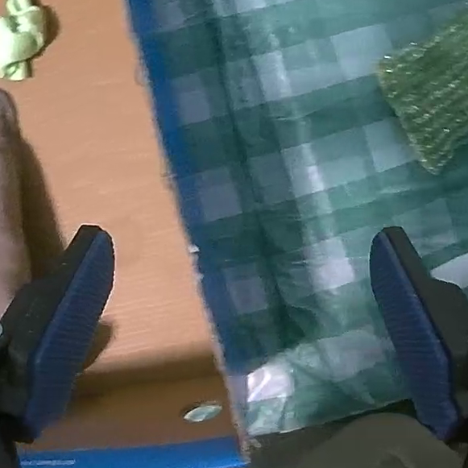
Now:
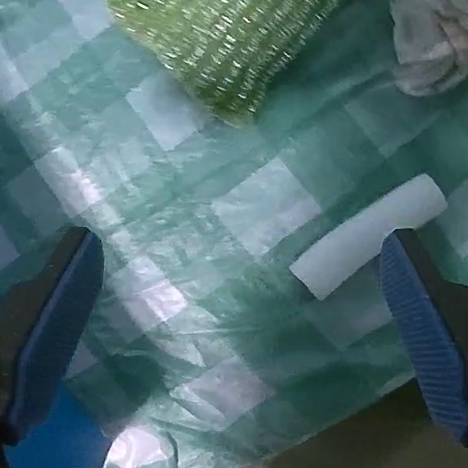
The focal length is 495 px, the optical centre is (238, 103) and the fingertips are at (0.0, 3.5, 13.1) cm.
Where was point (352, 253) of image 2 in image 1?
[466, 275]
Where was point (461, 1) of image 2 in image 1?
out of view
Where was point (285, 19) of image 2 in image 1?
out of view
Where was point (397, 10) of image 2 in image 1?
out of view
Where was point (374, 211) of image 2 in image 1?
out of view
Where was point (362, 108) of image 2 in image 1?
out of view
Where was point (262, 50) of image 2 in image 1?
[460, 128]
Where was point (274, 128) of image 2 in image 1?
[447, 179]
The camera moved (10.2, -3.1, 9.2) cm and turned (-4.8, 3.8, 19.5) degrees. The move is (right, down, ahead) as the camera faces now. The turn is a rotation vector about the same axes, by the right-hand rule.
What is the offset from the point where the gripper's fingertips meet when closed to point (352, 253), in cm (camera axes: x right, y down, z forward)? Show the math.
In image 1: (466, 275)
Lens distortion: too large to triangulate
Depth by eye ≈ 20.2 cm
Right of the camera ≈ 4.9 cm
Down from the camera ≈ 6.5 cm
Offset = (right, down, depth) − fingertips = (4.9, 6.5, 20.2) − (0.0, 3.5, 13.1) = (4.9, 3.0, 7.1) cm
Between the fingers? no
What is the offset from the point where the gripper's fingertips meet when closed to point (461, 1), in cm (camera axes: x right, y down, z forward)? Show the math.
In image 1: out of view, so can't triangulate
Depth by eye ≈ 18.3 cm
Right of the camera ≈ 9.1 cm
Down from the camera ≈ -4.2 cm
Offset = (right, down, depth) − fingertips = (9.1, -4.2, 18.3) − (0.0, 3.5, 13.1) = (9.1, -7.7, 5.2) cm
Between the fingers? no
